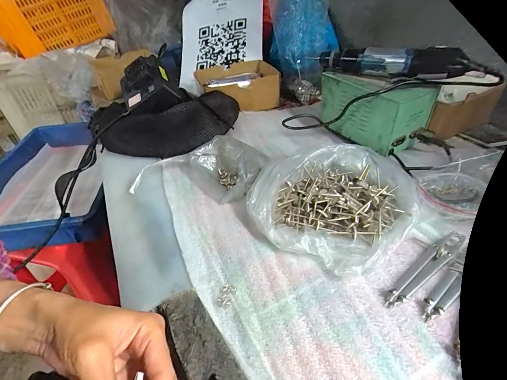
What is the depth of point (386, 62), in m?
0.43
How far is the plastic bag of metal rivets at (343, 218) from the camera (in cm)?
36.0
